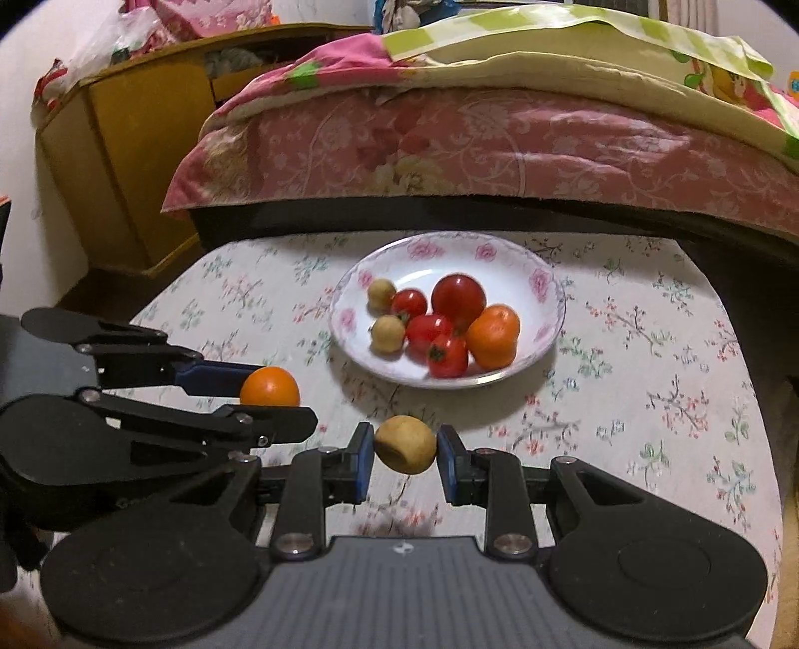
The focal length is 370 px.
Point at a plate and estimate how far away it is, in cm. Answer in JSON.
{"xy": [514, 278], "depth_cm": 31.4}
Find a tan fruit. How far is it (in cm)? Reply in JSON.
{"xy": [403, 440], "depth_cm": 14.1}
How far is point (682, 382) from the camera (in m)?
0.23
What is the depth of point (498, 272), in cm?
32.5
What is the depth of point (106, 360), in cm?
12.4
